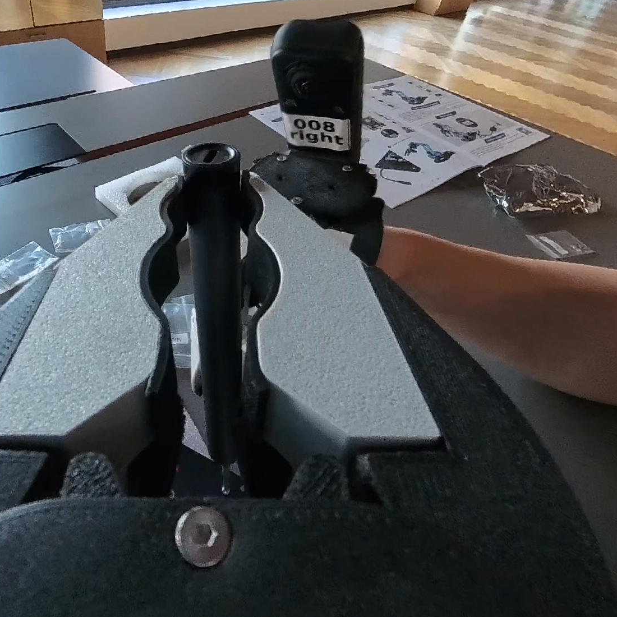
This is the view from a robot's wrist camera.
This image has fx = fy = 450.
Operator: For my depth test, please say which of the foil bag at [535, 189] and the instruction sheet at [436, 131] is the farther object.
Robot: instruction sheet
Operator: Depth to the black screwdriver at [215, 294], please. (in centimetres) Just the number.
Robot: 15.0
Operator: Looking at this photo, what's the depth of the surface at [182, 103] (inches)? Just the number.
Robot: 25.6
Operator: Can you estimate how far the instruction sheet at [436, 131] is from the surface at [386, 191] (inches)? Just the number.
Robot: 8.9
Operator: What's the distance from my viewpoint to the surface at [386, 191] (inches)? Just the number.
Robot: 23.2
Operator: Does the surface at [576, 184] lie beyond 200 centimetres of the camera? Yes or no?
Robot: no
